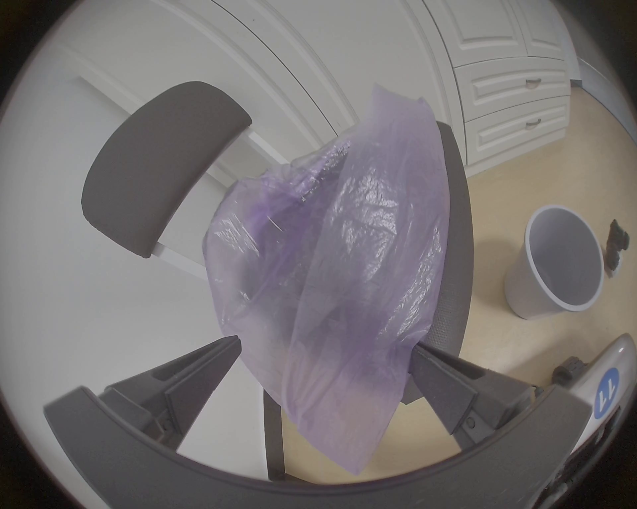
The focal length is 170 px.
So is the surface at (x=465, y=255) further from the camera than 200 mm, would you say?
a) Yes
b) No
b) No
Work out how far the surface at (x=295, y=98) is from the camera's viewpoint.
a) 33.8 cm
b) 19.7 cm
a) 33.8 cm
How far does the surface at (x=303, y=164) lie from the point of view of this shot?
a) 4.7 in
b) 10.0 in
b) 10.0 in
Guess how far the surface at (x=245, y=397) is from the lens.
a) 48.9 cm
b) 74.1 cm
a) 48.9 cm
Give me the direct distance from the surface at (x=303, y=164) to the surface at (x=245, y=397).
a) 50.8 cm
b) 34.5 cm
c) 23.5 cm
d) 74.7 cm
d) 74.7 cm
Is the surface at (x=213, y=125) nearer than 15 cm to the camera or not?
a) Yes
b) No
b) No
